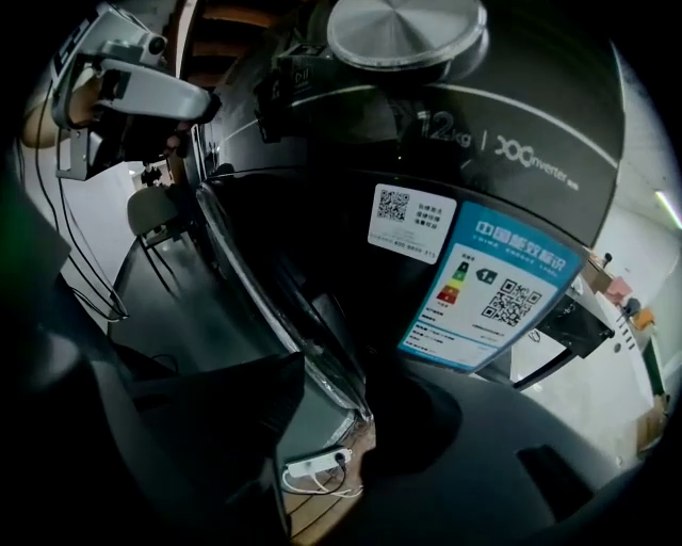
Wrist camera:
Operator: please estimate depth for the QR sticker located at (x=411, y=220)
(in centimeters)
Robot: 7.1 cm.
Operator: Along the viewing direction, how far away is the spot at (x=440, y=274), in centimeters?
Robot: 7.5 cm.
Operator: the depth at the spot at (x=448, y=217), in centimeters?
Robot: 6.0 cm.
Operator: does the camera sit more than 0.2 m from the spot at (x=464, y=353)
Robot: Nope.
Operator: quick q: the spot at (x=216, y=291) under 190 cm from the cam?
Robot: Yep.
